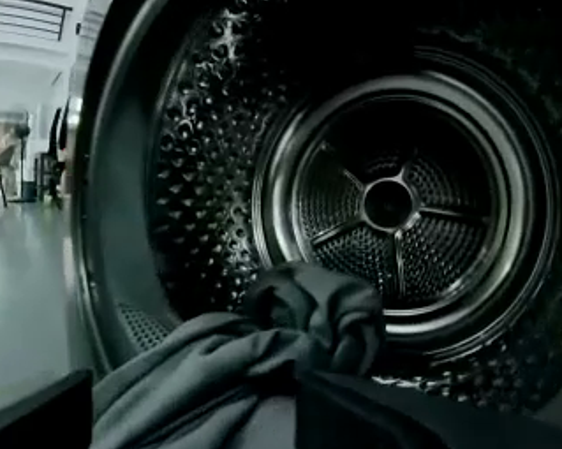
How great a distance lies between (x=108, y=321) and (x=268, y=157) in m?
0.487

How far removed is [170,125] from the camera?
408 mm

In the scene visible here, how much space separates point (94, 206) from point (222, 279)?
343 millimetres

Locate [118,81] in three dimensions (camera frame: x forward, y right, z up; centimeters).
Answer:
(20.3, -14.3, 14.2)

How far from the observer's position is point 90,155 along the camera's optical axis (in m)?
0.230

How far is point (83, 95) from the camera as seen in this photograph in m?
0.217

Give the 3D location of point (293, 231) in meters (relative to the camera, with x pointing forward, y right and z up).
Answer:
(0.640, 0.029, -0.016)

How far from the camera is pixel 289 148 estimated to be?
60.9cm

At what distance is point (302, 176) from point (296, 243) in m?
0.155

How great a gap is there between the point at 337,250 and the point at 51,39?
570.7 cm

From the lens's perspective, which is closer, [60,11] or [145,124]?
[145,124]

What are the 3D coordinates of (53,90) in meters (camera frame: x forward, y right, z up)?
(3.375, -3.917, 2.632)

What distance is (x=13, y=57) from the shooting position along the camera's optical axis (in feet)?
8.135

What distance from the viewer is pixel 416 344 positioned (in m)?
0.479

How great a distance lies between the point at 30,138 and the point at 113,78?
4766mm

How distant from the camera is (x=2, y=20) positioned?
7.016ft

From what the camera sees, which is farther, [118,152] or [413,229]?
[413,229]

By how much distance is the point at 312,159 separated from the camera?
0.621 m

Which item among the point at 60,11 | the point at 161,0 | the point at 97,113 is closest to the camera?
the point at 161,0

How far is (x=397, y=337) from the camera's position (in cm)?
50.5

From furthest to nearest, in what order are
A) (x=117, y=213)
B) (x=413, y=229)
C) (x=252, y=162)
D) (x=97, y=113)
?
(x=252, y=162) → (x=413, y=229) → (x=117, y=213) → (x=97, y=113)

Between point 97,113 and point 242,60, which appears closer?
point 97,113

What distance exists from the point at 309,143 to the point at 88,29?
0.486 meters
